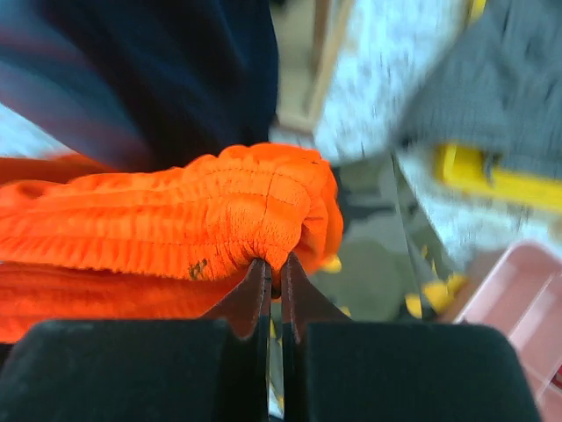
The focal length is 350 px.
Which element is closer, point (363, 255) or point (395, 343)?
point (395, 343)

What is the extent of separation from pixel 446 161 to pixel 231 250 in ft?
1.30

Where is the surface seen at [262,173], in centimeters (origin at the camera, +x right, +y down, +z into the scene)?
(-0.8, -1.8, 15.1)

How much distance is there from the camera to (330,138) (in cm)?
52.1

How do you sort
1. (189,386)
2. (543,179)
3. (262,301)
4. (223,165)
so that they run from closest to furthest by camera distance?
(189,386) < (262,301) < (223,165) < (543,179)

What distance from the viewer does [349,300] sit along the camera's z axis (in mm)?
445

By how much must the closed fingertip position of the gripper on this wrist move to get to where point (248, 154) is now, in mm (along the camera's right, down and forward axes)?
(-14, -47, 13)

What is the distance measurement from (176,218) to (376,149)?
418 mm

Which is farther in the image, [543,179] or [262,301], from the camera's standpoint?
[543,179]

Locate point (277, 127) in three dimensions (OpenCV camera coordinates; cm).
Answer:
(-0.6, -12.0, 47.4)

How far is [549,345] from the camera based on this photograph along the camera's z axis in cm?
40.0

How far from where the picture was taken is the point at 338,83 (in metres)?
0.54

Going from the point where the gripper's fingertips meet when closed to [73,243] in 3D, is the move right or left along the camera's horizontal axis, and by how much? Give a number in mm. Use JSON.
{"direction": "left", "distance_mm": 102}

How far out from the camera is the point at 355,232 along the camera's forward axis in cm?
45.7

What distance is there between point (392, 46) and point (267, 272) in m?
0.55

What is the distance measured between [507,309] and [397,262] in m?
0.14

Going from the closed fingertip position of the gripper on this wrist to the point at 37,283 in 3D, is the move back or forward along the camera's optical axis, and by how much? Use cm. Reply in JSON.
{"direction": "forward", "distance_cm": 5.1}

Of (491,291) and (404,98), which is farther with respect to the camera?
(404,98)

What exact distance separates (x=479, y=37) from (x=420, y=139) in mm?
187

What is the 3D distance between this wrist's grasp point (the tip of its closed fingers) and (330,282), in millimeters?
314

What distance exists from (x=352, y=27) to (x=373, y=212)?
26.9cm

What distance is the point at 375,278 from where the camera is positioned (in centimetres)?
44.8

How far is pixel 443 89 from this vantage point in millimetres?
435

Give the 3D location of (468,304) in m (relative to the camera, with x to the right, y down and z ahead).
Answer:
(0.216, 0.104, 0.395)

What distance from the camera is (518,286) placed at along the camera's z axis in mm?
426

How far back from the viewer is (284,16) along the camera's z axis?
544mm

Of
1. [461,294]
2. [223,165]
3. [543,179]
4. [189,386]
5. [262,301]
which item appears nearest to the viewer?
[189,386]
